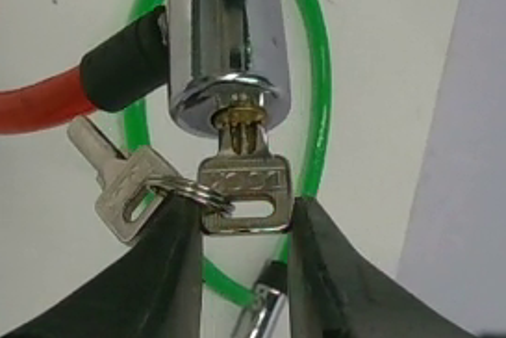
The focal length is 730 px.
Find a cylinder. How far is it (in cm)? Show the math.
Pixel: (228, 45)
Edge pixels: (169, 31), (282, 29)
Size in the image = sqrt((282 - 169)^2 + (31 - 29)^2) = 113 px
True size ≈ 2.3 cm
Distance = focal length * true size / size in the image = 730 * 2.3 / 113 = 14.9 cm
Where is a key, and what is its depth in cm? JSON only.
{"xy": [125, 207], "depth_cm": 15.1}
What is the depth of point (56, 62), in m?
0.347
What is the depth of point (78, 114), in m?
0.184
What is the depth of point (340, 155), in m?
0.541
